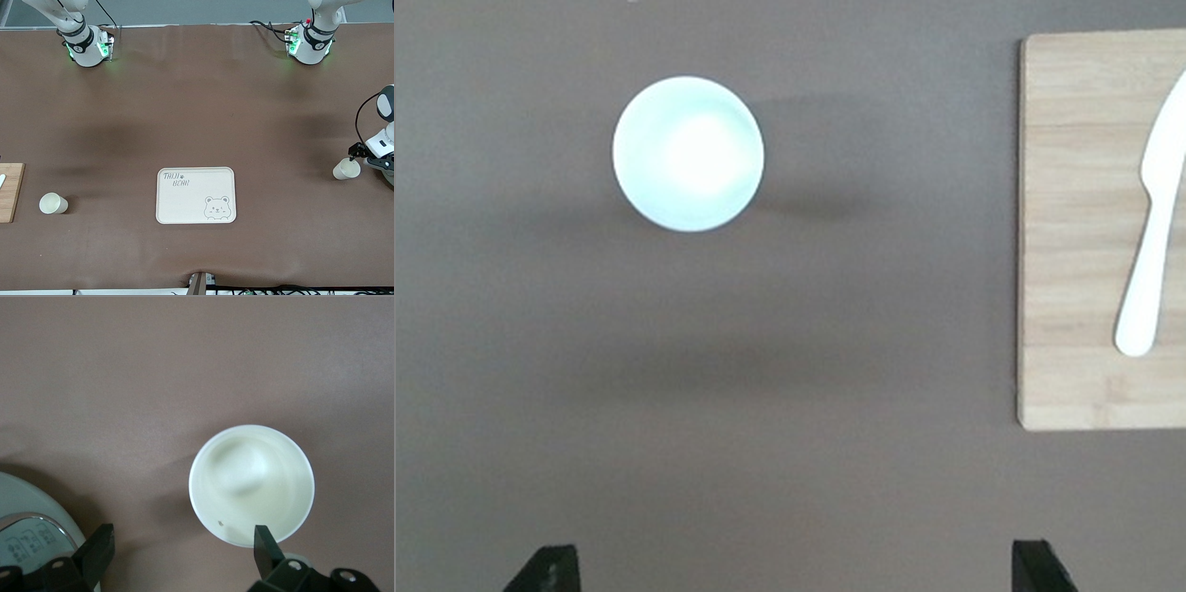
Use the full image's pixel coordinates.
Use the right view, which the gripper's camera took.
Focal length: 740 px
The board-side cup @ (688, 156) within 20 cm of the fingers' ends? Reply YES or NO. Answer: NO
